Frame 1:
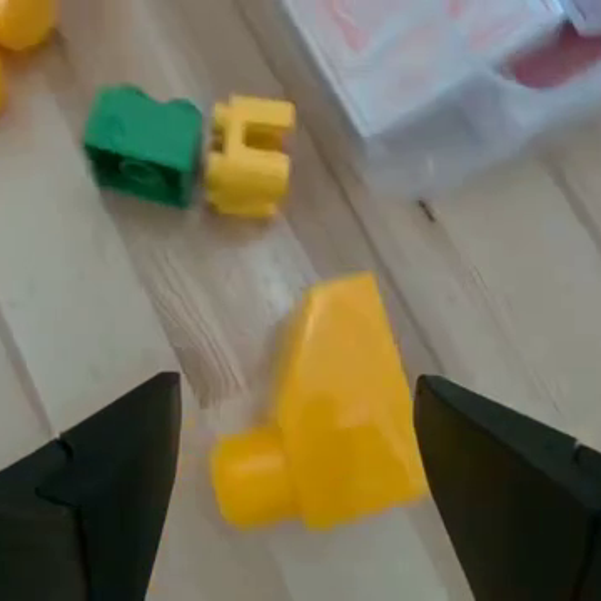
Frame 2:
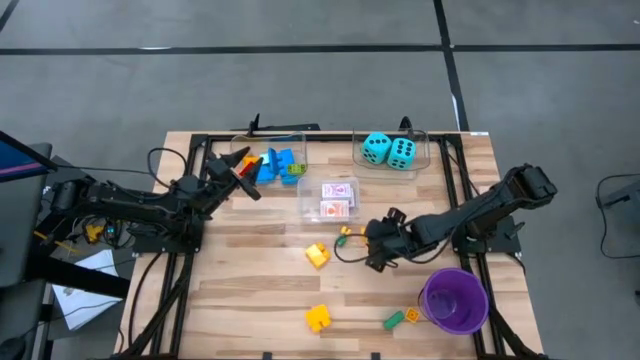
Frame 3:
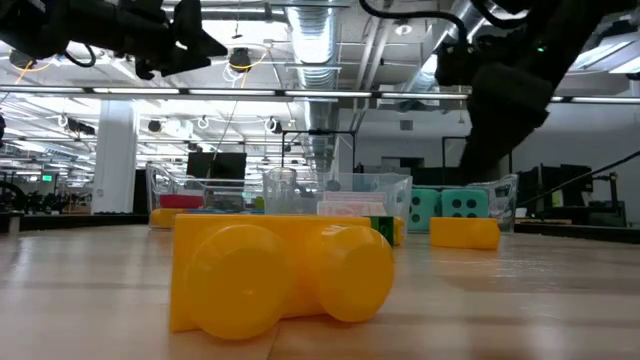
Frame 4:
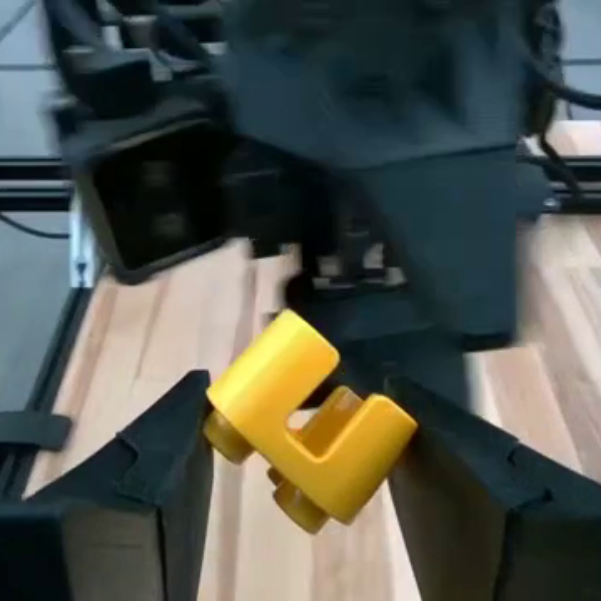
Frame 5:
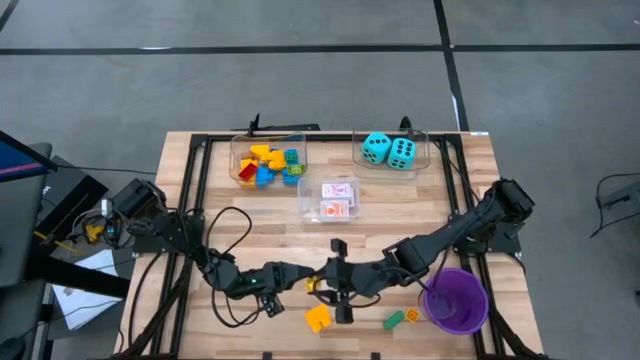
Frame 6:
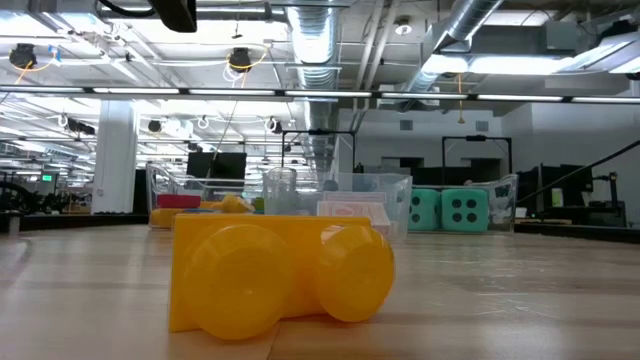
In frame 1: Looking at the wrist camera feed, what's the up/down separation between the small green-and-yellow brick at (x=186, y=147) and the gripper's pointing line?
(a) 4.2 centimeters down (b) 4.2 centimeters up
b
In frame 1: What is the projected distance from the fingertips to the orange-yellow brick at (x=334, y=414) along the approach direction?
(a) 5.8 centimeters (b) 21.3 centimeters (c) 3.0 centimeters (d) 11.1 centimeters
c
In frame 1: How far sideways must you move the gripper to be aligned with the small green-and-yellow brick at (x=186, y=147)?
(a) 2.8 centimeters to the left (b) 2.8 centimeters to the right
a
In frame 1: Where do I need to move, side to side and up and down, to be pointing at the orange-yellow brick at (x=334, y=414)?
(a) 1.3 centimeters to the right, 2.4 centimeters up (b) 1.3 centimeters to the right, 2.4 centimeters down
b
